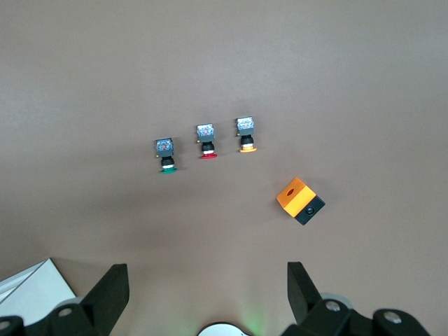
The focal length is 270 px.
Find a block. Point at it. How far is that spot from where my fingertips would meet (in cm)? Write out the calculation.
Where the fingertips would meet: at (207, 267), depth ≈ 16.4 cm
Block: at (299, 201), depth ≈ 59.3 cm
Forward = object depth - fingertip depth = 59.3 - 16.4 = 42.9 cm
Right of the fingertips ≈ 17.2 cm
Down from the fingertips ≈ 1.1 cm
Distance = √(forward² + right² + down²) = √(42.9² + 17.2² + 1.1²) = 46.2 cm
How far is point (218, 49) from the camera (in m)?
0.584
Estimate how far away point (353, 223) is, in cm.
69.7
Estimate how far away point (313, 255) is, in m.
0.715
